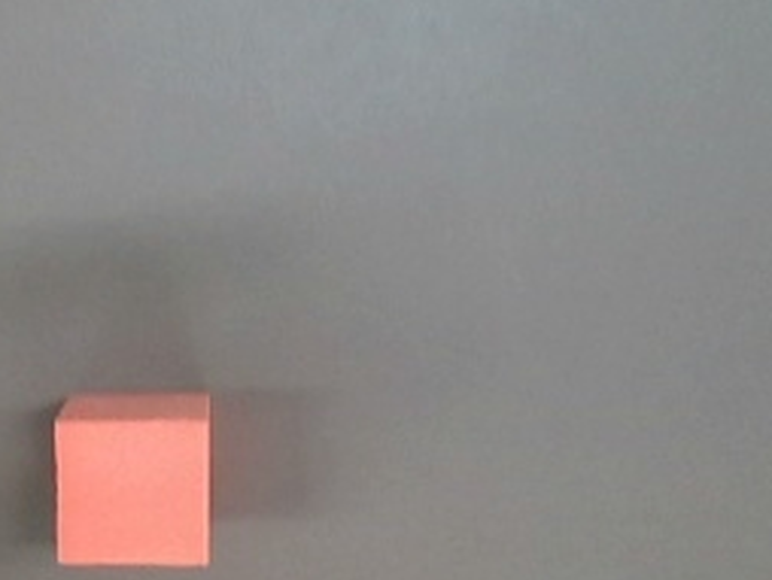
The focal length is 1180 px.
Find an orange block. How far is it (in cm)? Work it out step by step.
Position in the image: (132, 450)
Endpoints: (132, 396), (132, 563)
Span in the image = 563 - 396 = 167 px
Real span ≈ 7.0 cm
Depth = focal length * real span / span in the image = 1180 * 7.0 / 167 = 49.5 cm
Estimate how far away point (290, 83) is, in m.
0.50
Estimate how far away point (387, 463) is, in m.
0.54
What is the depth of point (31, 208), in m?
0.51
